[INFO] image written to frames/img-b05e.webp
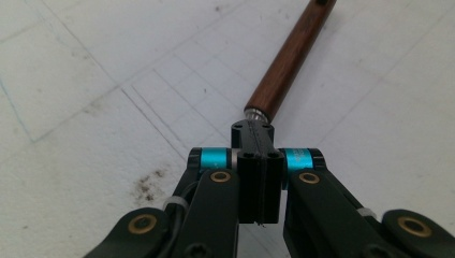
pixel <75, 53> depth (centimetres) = 19
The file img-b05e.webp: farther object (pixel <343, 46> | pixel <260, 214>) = pixel <343, 46>
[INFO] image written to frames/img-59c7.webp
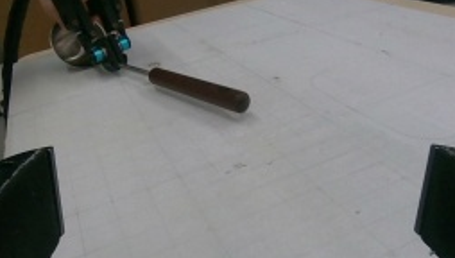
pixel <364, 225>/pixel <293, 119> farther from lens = pixel <293, 119>
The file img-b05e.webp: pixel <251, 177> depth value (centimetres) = 8
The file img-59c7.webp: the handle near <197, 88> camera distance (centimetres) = 34
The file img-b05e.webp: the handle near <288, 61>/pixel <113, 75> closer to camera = handle near <288, 61>
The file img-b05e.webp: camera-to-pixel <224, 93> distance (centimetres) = 15
